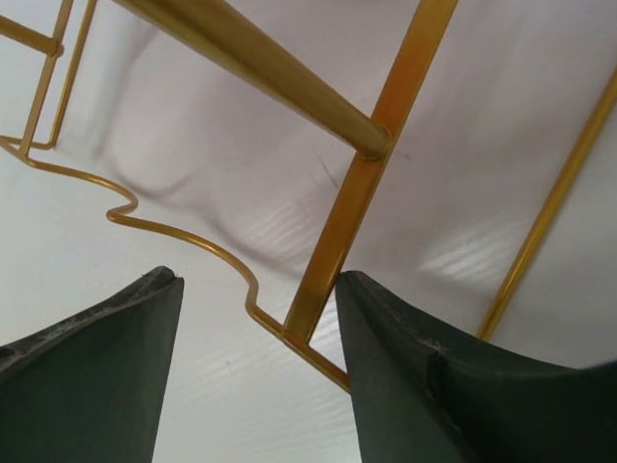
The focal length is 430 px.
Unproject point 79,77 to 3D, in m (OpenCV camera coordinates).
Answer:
(-0.182, -0.123, 0.322)

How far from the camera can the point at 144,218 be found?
0.271 metres

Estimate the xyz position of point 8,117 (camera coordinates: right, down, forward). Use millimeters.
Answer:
(-288, -109, 381)

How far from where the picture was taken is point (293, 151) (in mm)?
218

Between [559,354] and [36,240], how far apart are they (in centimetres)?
36.3

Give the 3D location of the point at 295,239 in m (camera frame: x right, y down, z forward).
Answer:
(-0.007, 0.004, 0.213)

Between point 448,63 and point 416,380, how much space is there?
149mm

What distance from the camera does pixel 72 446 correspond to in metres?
0.065

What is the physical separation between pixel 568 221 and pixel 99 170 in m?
0.285

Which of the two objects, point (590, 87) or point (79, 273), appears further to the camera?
point (79, 273)

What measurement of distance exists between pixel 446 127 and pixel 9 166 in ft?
1.264

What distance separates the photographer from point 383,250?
19.1cm

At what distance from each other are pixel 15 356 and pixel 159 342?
0.169 feet

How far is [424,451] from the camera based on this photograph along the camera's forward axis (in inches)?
2.91

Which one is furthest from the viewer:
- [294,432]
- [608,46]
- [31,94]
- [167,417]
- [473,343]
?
[31,94]

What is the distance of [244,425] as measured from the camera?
220mm

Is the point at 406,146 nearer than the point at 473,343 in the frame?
No

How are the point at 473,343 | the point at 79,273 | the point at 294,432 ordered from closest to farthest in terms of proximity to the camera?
the point at 473,343, the point at 294,432, the point at 79,273

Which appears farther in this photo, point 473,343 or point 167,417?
point 167,417

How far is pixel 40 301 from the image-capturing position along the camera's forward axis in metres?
0.326

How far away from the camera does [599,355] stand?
0.500 ft

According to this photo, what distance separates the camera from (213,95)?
248 mm

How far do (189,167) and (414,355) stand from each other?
0.672ft
